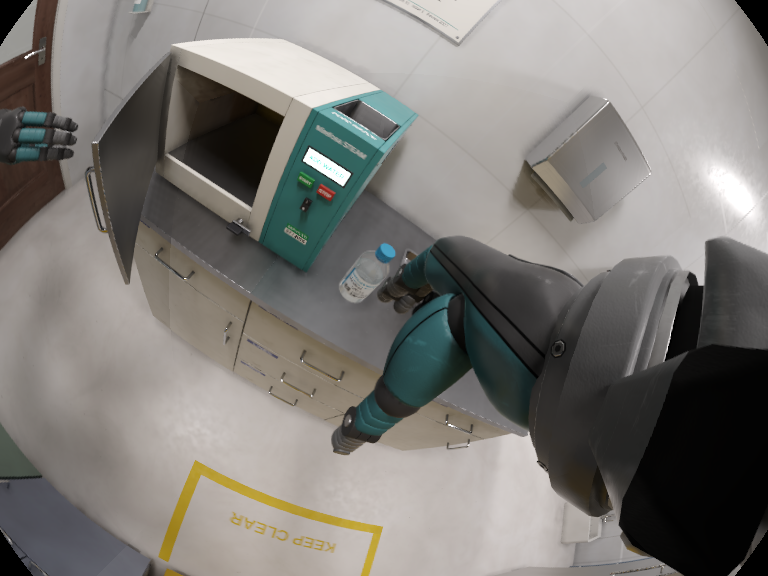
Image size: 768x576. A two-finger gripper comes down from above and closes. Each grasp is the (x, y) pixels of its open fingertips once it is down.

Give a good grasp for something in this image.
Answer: [[370, 249], [390, 267]]

